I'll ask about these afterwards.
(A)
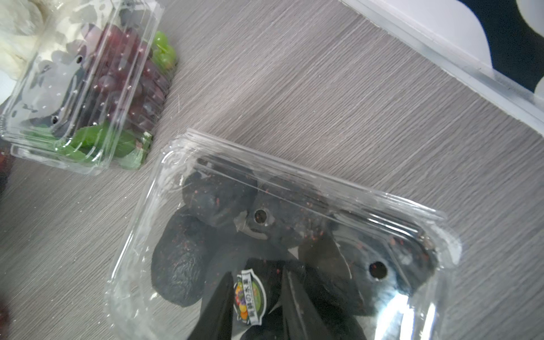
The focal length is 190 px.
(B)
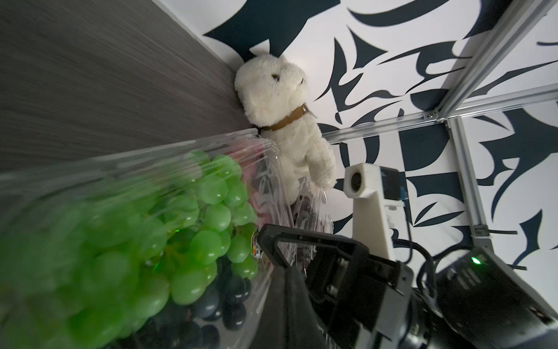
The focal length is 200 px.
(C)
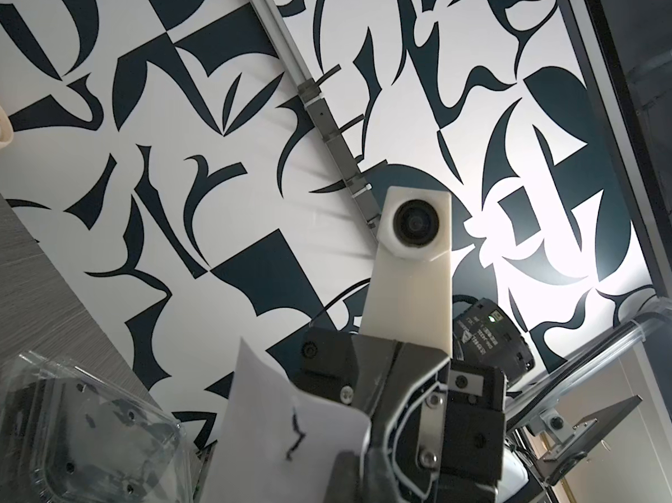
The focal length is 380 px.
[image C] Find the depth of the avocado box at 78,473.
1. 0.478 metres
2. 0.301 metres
2.
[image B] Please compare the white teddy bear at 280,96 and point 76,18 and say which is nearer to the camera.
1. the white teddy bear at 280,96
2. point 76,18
2.
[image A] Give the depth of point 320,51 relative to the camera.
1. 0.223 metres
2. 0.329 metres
1.
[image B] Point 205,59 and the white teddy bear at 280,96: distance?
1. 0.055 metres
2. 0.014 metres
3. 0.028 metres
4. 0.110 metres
4.
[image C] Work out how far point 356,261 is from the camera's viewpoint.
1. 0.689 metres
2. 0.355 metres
1.
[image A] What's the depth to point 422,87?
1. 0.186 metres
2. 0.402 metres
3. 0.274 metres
1.
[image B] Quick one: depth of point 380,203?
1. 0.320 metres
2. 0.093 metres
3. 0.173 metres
3.
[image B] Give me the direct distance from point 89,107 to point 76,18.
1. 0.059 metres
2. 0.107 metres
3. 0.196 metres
1.
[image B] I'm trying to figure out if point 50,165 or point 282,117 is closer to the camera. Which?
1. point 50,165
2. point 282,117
1.
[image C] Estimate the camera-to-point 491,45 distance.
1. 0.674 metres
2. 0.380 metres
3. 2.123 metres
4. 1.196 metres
1.
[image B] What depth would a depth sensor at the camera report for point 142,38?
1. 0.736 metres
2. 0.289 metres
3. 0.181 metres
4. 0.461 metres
3.
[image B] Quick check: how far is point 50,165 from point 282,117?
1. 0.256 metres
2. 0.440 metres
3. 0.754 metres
1.
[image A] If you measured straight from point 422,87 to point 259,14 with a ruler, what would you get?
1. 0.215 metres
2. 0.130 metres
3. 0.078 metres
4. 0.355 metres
1.
